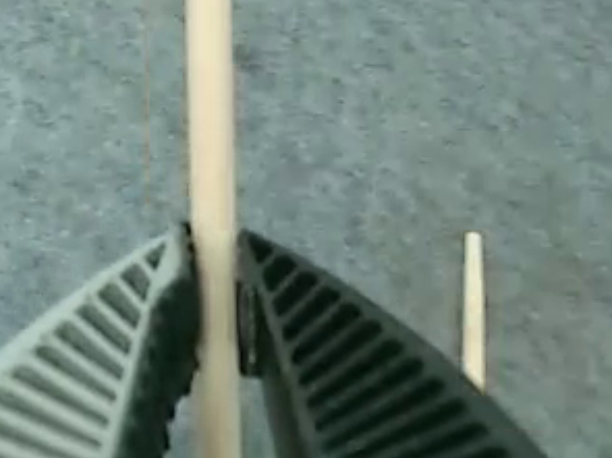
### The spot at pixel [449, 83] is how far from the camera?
~30.5 cm

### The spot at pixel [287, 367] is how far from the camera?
~10.3 cm

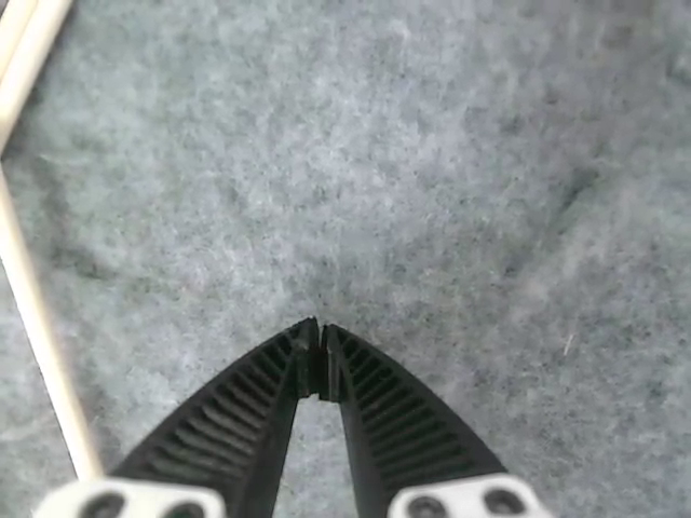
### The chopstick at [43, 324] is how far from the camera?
~11.8 cm

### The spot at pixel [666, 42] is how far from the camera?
~11.9 cm

